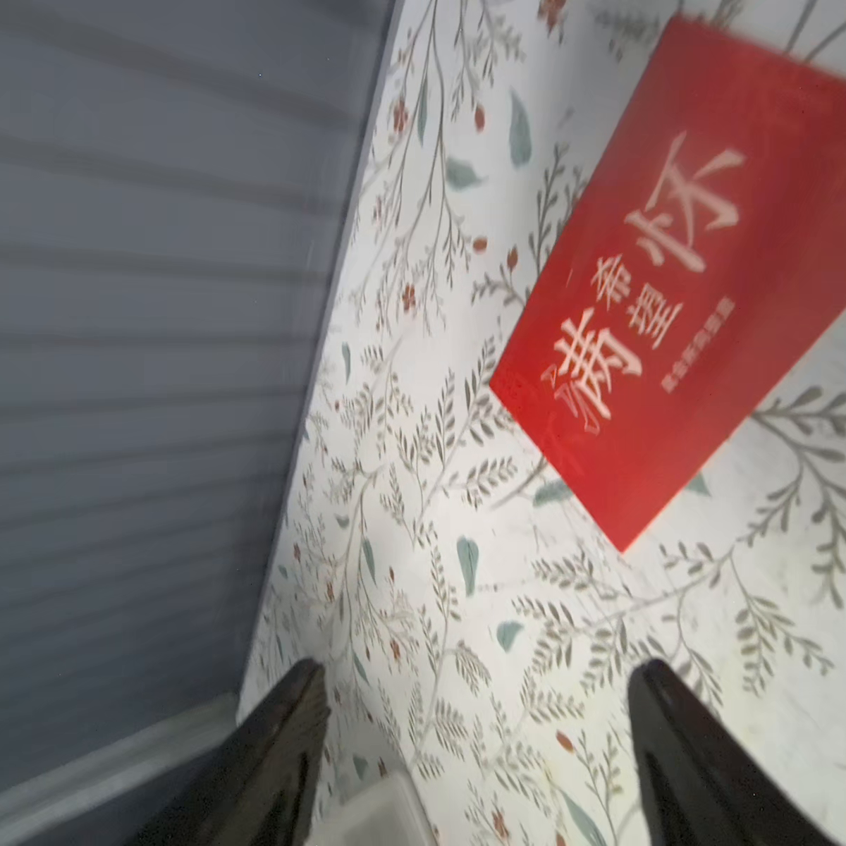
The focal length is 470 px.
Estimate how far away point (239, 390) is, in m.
0.399
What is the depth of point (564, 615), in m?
0.206
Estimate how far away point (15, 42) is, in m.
0.215
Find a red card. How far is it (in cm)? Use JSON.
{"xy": [766, 180], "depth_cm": 12.8}
